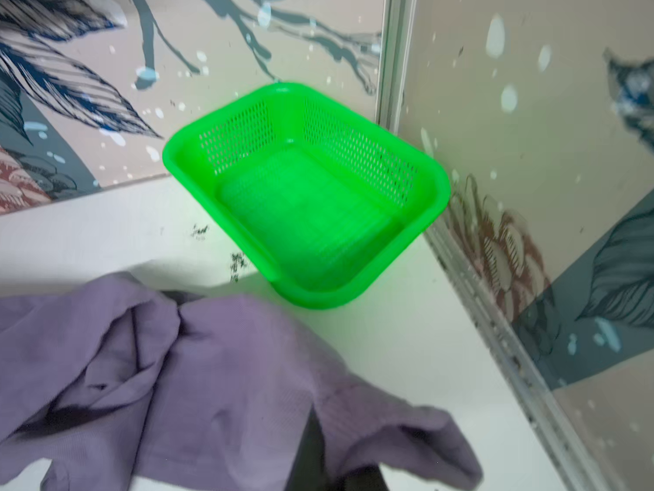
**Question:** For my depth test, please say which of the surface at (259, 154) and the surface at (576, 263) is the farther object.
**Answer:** the surface at (259, 154)

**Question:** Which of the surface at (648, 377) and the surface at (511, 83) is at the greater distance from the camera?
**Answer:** the surface at (511, 83)

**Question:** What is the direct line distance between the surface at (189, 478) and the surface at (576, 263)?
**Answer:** 43.0 centimetres

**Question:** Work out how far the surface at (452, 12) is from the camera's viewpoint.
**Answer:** 35.9 centimetres

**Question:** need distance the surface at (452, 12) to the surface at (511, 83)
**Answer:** 13.5 centimetres

